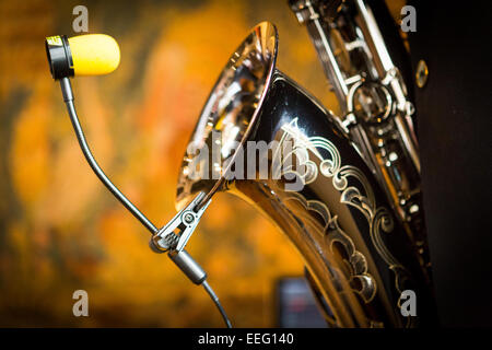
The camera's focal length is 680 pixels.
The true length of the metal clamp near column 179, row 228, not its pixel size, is 2 in.
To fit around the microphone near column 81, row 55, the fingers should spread 1 in.
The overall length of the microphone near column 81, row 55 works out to 2 in.
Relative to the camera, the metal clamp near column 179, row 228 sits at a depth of 20 in.
